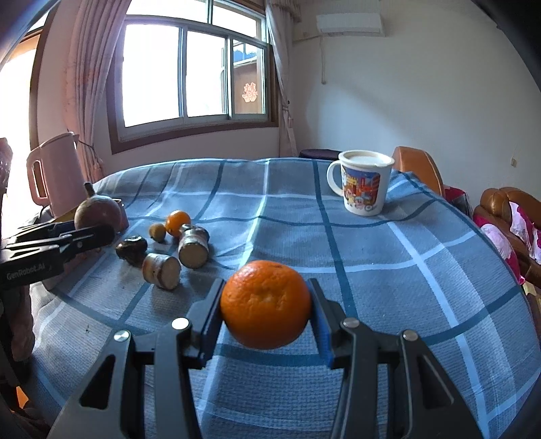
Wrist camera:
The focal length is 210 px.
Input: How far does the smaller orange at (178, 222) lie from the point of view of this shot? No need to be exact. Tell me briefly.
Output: Maybe 266 millimeters.
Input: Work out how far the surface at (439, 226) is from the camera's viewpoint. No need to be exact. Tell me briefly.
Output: Roughly 210 millimeters from the viewpoint.
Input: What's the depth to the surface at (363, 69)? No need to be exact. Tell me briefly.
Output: The depth is 1592 millimeters.
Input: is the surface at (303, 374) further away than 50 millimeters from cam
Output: Yes.
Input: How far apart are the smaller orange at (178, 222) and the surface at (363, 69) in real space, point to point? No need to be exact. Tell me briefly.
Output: Looks like 2573 millimeters.
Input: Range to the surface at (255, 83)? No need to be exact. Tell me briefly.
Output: Approximately 1944 millimeters.
